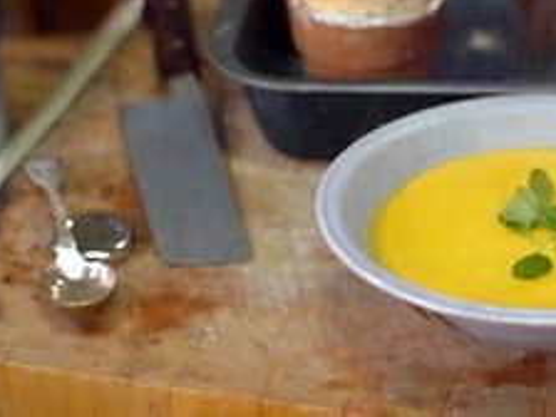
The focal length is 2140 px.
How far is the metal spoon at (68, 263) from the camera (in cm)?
103.6
